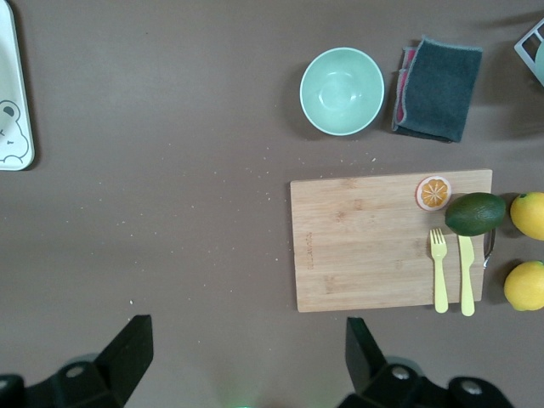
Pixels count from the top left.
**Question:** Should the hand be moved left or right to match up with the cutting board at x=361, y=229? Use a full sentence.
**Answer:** Horizontally, the cutting board is offset from the gripper to the right.

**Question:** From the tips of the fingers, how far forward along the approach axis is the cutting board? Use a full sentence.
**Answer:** In the gripper's forward direction, the gap from the tips to the cutting board measures 0.387 m.

